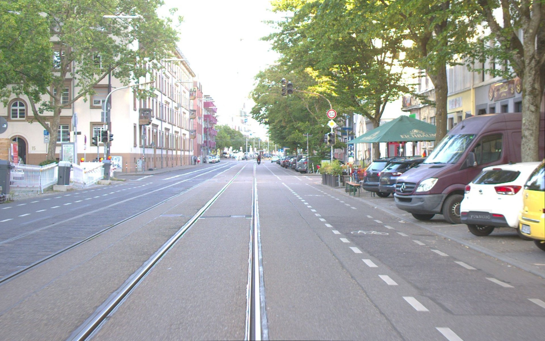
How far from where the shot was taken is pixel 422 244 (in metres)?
18.0

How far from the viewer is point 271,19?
1903 inches

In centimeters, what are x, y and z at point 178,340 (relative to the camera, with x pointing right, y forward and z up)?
(-78, 818, -145)

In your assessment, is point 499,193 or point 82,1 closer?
point 499,193

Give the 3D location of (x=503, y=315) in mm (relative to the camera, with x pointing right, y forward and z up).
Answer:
(2320, 9676, -1463)

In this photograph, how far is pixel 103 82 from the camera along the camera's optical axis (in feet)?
257

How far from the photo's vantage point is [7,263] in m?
13.9

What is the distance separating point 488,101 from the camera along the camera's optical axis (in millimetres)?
45591

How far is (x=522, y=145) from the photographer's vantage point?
2306 cm

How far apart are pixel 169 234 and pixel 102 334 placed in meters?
10.5

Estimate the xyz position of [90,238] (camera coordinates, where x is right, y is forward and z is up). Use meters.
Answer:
(-3.38, 18.21, -1.34)

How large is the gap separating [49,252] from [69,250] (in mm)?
470

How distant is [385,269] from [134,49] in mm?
65092

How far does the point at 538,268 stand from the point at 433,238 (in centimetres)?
574

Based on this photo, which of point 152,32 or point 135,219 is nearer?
point 135,219

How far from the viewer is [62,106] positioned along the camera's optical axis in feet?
253

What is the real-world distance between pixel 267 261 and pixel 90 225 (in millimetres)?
8194

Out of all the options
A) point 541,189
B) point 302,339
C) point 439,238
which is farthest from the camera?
point 439,238

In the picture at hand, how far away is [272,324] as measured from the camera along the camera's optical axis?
29.1ft

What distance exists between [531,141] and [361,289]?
10.7 meters

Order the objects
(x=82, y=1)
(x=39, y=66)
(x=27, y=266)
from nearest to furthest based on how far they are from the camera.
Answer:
(x=27, y=266), (x=39, y=66), (x=82, y=1)

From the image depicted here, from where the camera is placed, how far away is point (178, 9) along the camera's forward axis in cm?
7512

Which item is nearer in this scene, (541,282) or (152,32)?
(541,282)
